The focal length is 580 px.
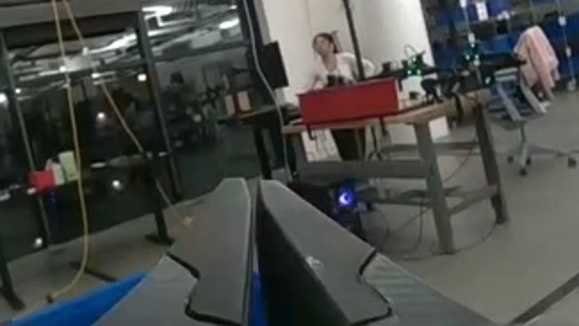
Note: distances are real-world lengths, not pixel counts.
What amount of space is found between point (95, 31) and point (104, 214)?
5.320 ft

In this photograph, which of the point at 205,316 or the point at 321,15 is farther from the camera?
the point at 321,15

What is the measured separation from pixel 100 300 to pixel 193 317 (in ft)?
2.050

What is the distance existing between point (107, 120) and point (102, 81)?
35.2 centimetres

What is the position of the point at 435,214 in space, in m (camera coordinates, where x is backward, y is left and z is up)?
(-3.671, -0.855, -0.297)

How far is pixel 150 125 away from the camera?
17.034ft

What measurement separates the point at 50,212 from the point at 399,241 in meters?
2.739

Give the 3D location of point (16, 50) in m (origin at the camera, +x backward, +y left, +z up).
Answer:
(-4.560, 2.284, 0.931)

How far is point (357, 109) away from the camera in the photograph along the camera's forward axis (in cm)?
379.0

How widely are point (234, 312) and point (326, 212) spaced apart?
3.807m

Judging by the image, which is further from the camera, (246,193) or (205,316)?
(246,193)

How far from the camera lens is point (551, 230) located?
3713mm

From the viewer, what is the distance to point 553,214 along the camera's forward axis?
12.929ft

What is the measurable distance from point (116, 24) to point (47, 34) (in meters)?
0.636

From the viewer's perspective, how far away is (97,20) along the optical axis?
4934 millimetres

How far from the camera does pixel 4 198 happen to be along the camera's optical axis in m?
4.438

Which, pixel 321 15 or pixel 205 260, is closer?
pixel 205 260

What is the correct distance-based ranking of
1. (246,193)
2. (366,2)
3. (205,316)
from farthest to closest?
(366,2)
(246,193)
(205,316)

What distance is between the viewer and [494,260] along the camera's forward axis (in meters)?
3.437

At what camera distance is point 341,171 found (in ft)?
12.885

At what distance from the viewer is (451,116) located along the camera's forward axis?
156.06 inches

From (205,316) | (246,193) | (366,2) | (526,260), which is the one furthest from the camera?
(366,2)

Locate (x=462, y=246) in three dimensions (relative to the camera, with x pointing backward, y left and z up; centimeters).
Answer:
(-372.0, -101.6, -48.9)
